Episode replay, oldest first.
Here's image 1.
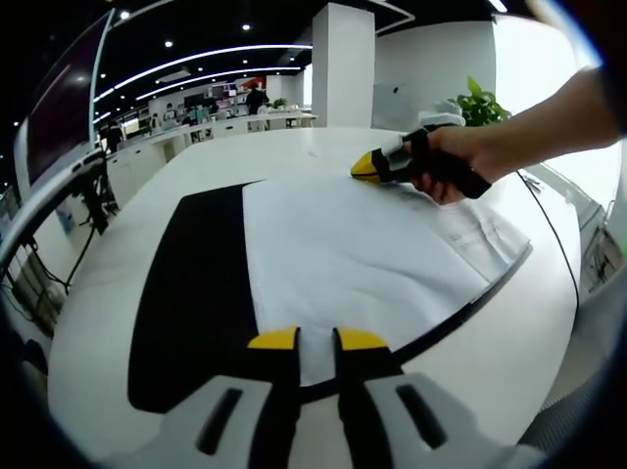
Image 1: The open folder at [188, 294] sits 14.3 centimetres from the camera.
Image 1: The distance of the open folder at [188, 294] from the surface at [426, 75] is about 344.7 centimetres.
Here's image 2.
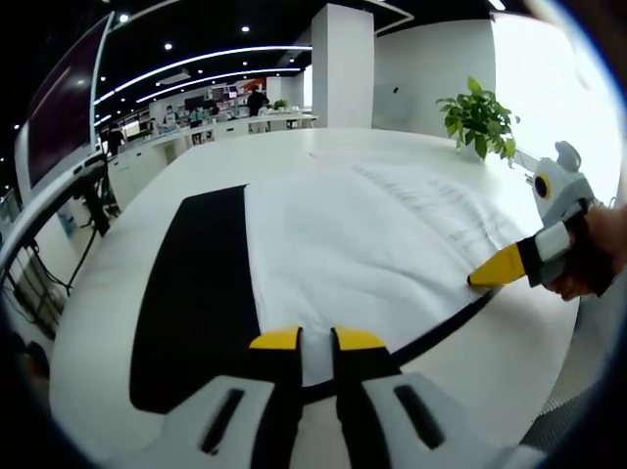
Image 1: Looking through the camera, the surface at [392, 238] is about 19.3 centimetres away.
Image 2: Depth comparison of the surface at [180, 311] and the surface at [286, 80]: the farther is the surface at [286, 80].
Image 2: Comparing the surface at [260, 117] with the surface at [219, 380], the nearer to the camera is the surface at [219, 380].
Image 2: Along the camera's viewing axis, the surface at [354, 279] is 15.5 centimetres out.
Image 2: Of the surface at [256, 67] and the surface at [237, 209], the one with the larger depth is the surface at [256, 67].
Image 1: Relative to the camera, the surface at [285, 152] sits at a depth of 50.4 centimetres.
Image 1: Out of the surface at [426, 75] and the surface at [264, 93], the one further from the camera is the surface at [264, 93].
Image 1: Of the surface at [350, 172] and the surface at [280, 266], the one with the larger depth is the surface at [350, 172].
